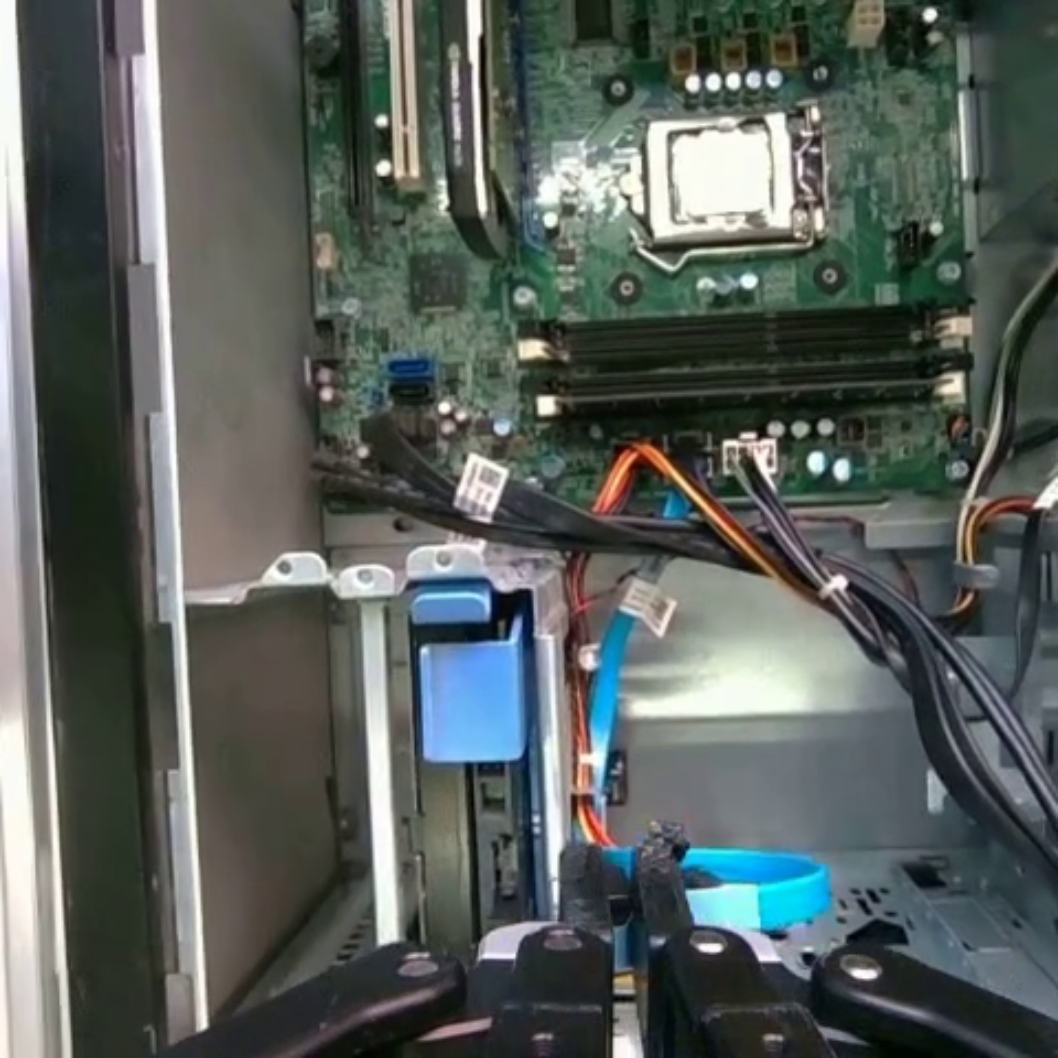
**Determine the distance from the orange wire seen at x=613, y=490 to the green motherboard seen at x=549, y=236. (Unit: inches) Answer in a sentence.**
Between the orange wire seen at x=613, y=490 and the green motherboard seen at x=549, y=236, the distance is 4 in.

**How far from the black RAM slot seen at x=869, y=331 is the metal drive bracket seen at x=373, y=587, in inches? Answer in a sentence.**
A string stretched from the metal drive bracket seen at x=373, y=587 to the black RAM slot seen at x=869, y=331 would measure 8 in.

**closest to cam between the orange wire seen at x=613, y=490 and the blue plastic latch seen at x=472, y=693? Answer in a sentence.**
When the orange wire seen at x=613, y=490 and the blue plastic latch seen at x=472, y=693 are compared by distance to the camera, the closer is the blue plastic latch.

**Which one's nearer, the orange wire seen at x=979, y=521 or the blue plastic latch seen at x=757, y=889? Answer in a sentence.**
Looking at the orange wire seen at x=979, y=521 and the blue plastic latch seen at x=757, y=889, what sits nearer the lens is the blue plastic latch.

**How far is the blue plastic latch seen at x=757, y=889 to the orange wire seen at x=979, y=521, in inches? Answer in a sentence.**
As the crow flies, the blue plastic latch seen at x=757, y=889 to the orange wire seen at x=979, y=521 is 7 in.

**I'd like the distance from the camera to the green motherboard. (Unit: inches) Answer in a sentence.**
From where the picture was taken, the green motherboard is about 13 in away.

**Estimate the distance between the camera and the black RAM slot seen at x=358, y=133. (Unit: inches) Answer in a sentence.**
Seen from the camera, the black RAM slot seen at x=358, y=133 lies at a depth of 13 in.

